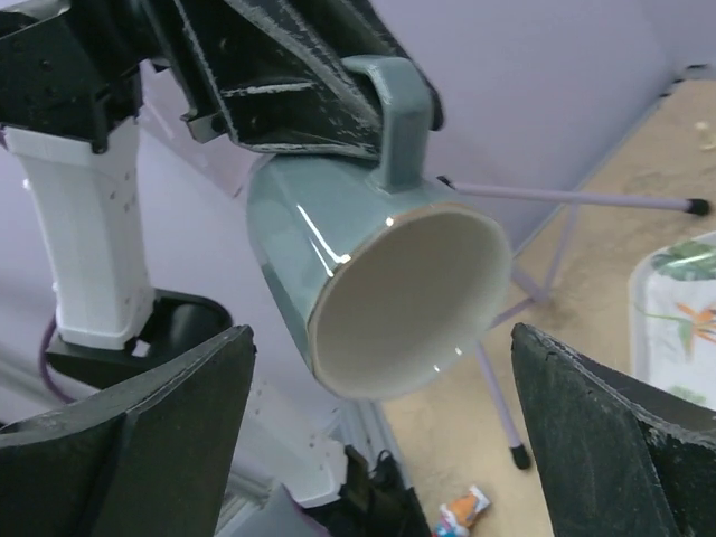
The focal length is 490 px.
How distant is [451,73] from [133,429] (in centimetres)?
72.1

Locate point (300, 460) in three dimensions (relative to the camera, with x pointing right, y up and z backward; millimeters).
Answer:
(-59, -198, -501)

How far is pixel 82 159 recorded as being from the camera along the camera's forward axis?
0.978 feet

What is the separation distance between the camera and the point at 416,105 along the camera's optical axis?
5.52 inches

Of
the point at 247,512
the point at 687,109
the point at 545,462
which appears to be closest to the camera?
the point at 545,462

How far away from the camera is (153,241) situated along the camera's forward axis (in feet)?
2.382

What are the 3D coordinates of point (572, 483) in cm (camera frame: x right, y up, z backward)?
(4.7, -4.7, -10.2)

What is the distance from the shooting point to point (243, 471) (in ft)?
2.831

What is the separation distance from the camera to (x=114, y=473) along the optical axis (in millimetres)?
79

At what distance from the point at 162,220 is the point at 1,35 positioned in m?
0.474

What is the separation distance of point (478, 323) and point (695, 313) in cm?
42.8

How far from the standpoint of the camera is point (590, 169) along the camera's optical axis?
80.7cm

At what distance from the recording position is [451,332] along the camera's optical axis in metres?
0.182

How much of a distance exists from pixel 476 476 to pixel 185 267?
0.507 meters

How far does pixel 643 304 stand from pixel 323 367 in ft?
1.661

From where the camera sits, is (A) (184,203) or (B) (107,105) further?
(A) (184,203)

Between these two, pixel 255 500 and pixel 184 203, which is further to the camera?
pixel 255 500

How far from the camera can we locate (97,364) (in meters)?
0.392

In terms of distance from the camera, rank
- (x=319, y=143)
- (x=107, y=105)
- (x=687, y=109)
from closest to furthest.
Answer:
(x=319, y=143) → (x=107, y=105) → (x=687, y=109)

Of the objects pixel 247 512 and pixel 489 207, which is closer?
pixel 489 207

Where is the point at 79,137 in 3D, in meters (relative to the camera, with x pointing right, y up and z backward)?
(-0.160, 0.076, -0.288)

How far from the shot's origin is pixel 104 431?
0.255 ft

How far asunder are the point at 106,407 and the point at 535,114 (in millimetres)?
790
